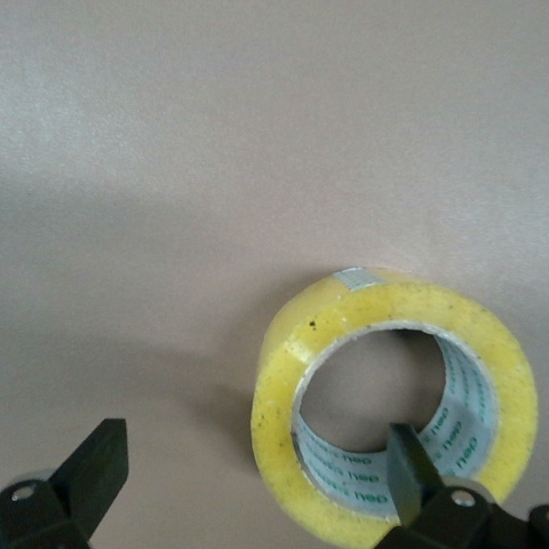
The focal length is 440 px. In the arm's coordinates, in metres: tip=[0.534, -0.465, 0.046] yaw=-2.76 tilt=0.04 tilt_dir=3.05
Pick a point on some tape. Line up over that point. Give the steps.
Tape: pixel (294, 426)
Going straight down, the gripper lands at: (258, 442)
Error right in the picture ≈ 0.014 m
Error up in the picture ≈ 0.006 m
Picture right, in the arm's axes = (cos(yaw), sin(yaw)) = (cos(-2.76), sin(-2.76)) = (-0.928, -0.372)
Picture up, in the arm's axes = (-sin(yaw), cos(yaw)) = (0.372, -0.928)
Move = error right * picture right + error up * picture up = 0.014 * (-0.928, -0.372) + 0.006 * (0.372, -0.928) = (-0.011, -0.011) m
Goal = tip + move = (0.534, -0.465) + (-0.011, -0.011) = (0.523, -0.476) m
Distance to move = sqrt((-0.011)^2 + (-0.011)^2) = 0.016 m
Lined up to begin with (within 0.02 m)? 0.016 < 0.02, so yes
